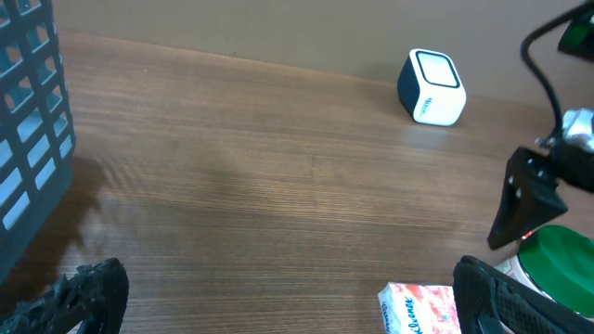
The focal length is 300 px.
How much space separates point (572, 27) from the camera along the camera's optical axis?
0.674 feet

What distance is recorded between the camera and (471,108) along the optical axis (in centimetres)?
61.8

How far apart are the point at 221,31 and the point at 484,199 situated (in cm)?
51.0

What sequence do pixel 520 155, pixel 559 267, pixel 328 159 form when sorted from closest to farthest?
1. pixel 559 267
2. pixel 520 155
3. pixel 328 159

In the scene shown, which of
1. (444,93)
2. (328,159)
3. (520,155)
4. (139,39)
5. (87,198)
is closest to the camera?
(520,155)

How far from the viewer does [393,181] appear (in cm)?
38.8

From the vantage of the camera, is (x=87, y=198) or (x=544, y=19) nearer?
(x=87, y=198)

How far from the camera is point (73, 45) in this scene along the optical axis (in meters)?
0.487

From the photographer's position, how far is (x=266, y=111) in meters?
0.454

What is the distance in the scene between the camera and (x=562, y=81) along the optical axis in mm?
658

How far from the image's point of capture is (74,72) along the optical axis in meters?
0.431

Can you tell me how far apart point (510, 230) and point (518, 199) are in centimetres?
2.7

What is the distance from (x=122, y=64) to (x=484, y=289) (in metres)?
0.552

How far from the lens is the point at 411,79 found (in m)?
0.524

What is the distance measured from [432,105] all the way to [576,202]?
0.814ft

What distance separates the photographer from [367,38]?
57.4cm

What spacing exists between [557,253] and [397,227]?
0.443ft

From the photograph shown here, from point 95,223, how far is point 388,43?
0.558 meters

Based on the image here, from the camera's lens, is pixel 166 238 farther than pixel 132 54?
No

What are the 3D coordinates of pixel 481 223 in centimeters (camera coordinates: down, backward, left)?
(6.7, -36.1, -22.1)

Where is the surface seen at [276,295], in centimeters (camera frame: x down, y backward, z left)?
(10.4, -24.6, 1.8)

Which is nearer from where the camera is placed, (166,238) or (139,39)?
(166,238)

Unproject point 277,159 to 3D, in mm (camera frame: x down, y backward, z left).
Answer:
(-11, -376, 26)
